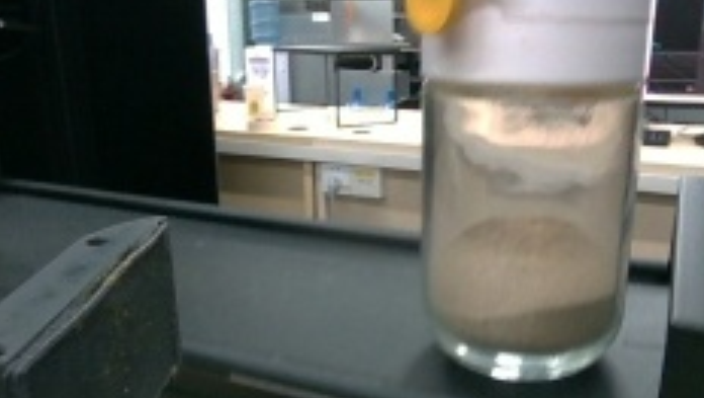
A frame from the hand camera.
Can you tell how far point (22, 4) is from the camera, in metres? Maybe 1.390 metres.
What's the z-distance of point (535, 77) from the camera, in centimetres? Looks like 14.9 centimetres.
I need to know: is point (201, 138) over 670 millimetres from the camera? yes
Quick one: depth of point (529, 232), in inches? Approximately 6.3 inches.
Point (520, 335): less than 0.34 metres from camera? yes
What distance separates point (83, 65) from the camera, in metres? I'd say 1.460 metres.
